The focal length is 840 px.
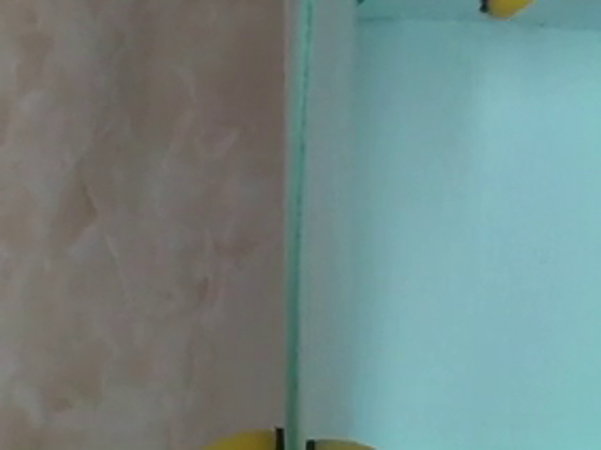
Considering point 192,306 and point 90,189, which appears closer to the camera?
point 192,306

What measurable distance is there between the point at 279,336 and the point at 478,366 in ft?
0.405

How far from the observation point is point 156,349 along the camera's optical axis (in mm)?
395

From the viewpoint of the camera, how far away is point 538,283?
25.8 centimetres

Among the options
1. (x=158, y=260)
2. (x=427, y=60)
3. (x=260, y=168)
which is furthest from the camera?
(x=158, y=260)

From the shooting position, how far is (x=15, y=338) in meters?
0.439

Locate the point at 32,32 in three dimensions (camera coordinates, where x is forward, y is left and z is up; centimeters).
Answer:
(44.4, 14.4, 10.4)

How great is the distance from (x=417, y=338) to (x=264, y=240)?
12.9 cm

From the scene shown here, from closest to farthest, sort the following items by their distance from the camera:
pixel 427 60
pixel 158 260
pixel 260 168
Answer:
1. pixel 427 60
2. pixel 260 168
3. pixel 158 260

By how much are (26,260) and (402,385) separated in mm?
254

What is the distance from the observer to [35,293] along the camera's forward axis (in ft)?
1.422

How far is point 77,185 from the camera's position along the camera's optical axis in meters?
0.423

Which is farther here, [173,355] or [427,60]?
[173,355]

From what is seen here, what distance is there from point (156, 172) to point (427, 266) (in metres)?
0.186

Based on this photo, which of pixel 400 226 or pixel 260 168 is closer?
pixel 400 226

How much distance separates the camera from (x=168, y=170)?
39.5 centimetres

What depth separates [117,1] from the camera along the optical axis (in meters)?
0.416

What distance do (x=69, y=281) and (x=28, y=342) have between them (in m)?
0.042

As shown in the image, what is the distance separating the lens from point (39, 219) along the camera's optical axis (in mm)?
435

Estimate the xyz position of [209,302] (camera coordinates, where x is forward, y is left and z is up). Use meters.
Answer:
(0.381, 0.041, -0.035)

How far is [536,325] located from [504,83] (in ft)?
0.245

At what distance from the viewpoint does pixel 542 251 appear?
25.8cm

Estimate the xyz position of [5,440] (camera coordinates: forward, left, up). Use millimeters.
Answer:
(438, 154, -112)
